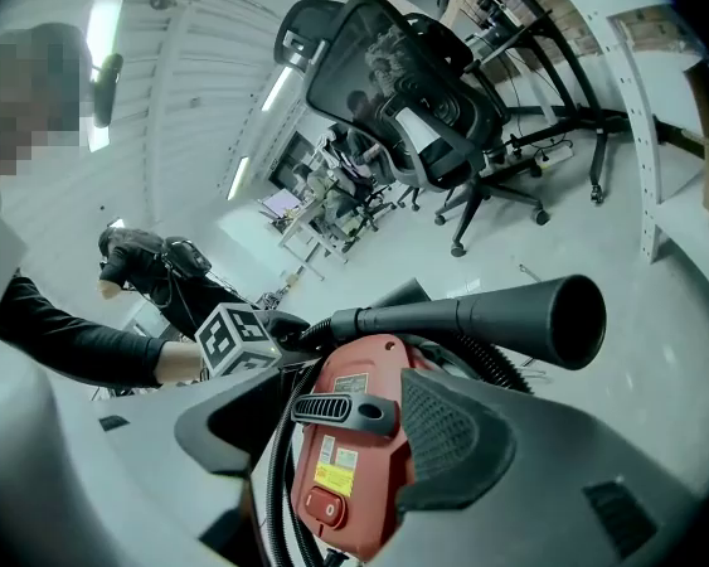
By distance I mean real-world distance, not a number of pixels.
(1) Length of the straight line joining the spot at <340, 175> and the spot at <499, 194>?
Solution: 1.70 m
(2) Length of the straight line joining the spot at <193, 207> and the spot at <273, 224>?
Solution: 2.82 m
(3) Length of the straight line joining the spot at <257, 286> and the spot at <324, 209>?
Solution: 2.92 m
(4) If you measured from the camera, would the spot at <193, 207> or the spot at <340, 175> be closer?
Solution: The spot at <340, 175>
